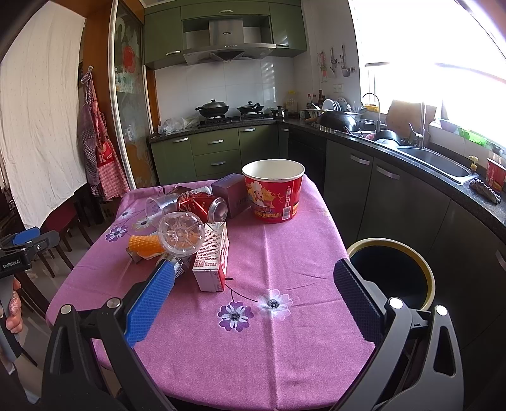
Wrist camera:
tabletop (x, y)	x=285, y=332
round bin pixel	x=392, y=271
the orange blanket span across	not in view
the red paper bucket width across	10.9 centimetres
